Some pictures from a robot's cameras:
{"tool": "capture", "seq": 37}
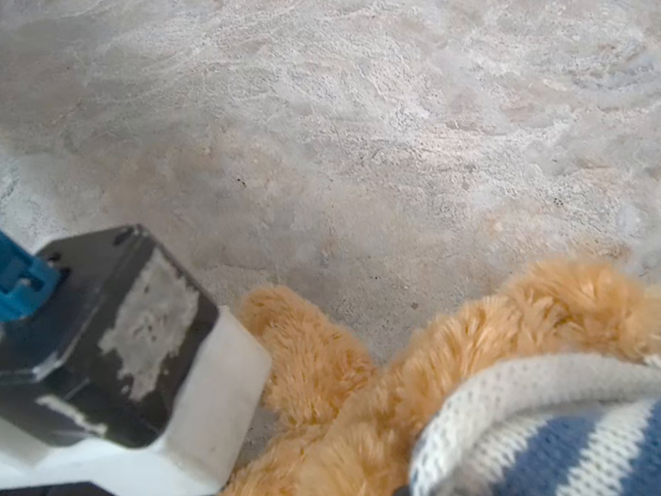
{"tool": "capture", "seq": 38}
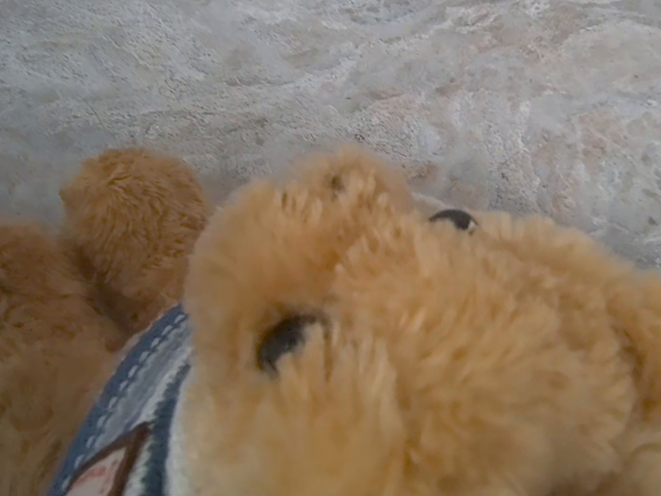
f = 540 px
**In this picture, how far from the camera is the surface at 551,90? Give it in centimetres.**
Roughly 32.6 centimeters from the viewpoint.

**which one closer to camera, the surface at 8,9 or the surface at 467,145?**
The surface at 467,145 is closer to the camera.

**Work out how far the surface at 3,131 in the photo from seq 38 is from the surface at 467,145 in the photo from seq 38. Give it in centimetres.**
That's roughly 27.0 centimeters.

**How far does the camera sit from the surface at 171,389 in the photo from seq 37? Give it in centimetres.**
10.7 centimeters, roughly.

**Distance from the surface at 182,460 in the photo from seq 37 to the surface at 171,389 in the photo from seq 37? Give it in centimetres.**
Estimated: 1.3 centimeters.

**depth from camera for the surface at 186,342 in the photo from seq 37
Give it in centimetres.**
I'd estimate 11.1 centimeters.

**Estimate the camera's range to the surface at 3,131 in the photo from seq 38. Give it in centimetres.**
Its depth is about 34.1 centimeters.

